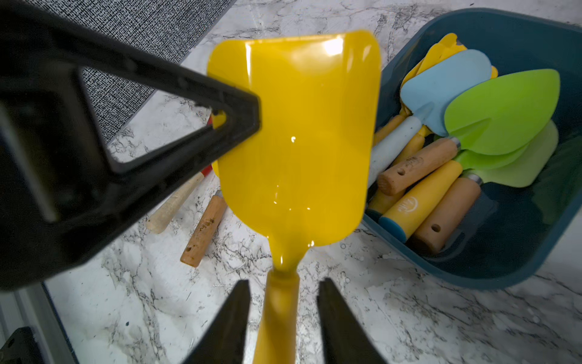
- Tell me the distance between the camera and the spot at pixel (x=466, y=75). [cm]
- 22.0 cm.
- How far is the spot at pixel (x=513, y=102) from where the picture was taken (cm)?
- 20.2 cm.
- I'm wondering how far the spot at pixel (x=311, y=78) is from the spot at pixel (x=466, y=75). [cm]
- 24.5 cm.
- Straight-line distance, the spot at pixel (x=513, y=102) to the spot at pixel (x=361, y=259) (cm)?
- 20.9 cm.
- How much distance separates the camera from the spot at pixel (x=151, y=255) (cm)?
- 27.5 cm.
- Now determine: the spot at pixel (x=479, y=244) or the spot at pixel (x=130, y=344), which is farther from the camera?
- The spot at pixel (x=130, y=344).
